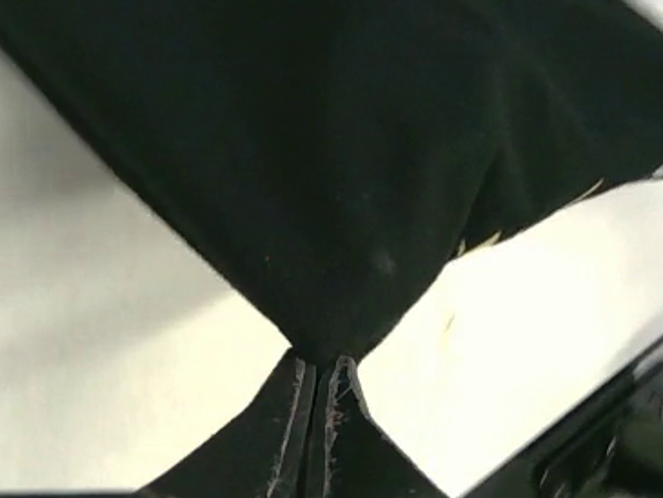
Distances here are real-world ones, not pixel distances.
The straight-line distance between point 634,228 and point 13,2 is 17.1 in.
The z-distance from the camera to point 158,184 is 10.0 in.
Point 573,271 lies at a distance from point 91,109 of about 13.0 in.
From the viewpoint of this photo, point 573,271 is 18.3 in away.
Between point 634,228 and point 160,155, the object deeper in the scene is point 634,228.
